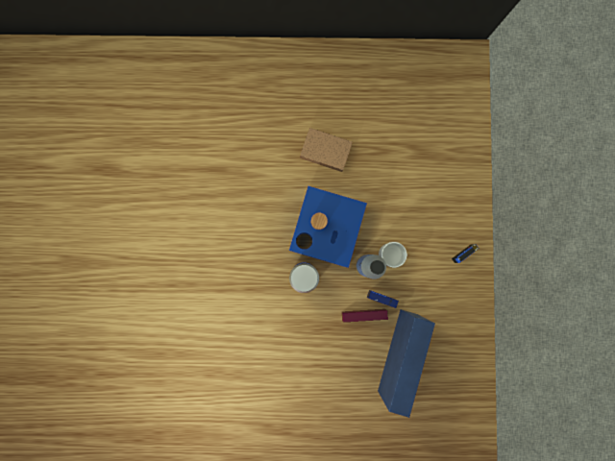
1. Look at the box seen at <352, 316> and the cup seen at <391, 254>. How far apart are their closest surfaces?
Approximately 0.105 m
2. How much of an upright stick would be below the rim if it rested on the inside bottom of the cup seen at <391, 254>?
Approximately 0.041 m
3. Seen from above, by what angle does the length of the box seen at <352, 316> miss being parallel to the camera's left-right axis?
Approximately 4 deg
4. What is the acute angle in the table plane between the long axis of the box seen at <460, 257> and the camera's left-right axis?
Approximately 36 deg
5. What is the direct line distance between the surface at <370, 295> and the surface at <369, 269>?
Approximately 0.124 m
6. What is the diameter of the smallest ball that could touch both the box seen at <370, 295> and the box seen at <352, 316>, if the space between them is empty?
Approximately 0.011 m
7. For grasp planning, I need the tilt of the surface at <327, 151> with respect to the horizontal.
Approximately 0 deg
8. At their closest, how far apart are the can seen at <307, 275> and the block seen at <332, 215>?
Approximately 0.016 m
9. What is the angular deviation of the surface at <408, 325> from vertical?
Approximately 1 deg
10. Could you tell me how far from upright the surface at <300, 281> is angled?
Approximately 90 deg
